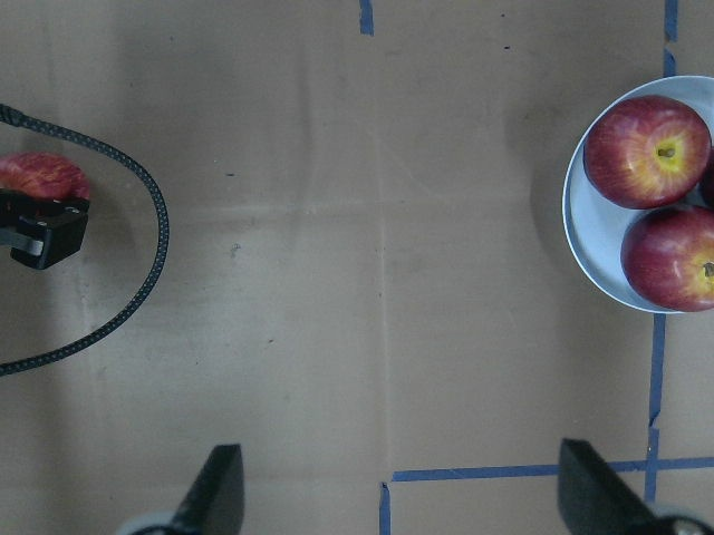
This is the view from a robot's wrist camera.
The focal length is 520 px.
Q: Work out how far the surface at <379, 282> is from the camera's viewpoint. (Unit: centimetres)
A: 43.2 centimetres
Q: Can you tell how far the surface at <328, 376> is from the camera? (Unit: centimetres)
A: 44.5 centimetres
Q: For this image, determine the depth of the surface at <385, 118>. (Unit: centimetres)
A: 41.1 centimetres
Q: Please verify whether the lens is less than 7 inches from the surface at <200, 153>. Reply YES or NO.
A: NO
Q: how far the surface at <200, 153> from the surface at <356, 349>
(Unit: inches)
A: 8.1 inches
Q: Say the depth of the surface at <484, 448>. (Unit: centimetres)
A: 45.5 centimetres
